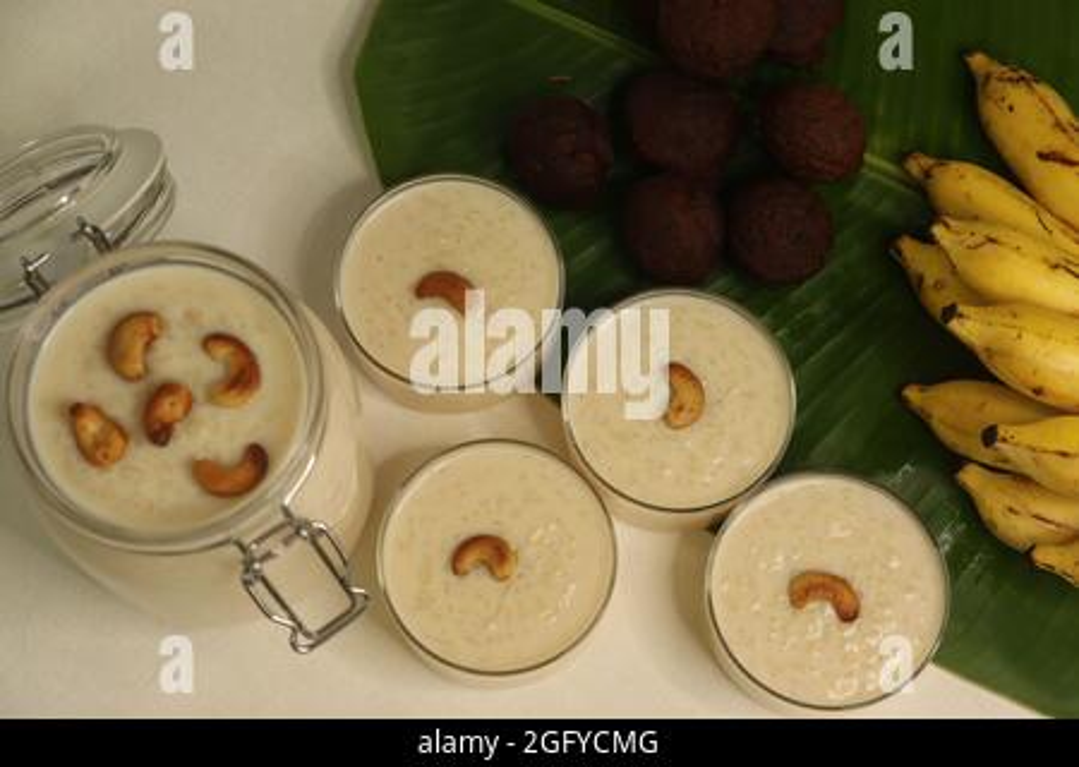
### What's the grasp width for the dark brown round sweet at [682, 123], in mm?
40mm

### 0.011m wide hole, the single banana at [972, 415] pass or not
nope

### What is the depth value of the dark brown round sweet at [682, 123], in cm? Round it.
73cm

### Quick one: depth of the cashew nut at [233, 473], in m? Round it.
0.62m

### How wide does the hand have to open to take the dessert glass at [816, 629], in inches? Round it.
3in

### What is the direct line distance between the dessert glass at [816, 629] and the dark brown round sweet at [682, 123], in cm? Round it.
17cm

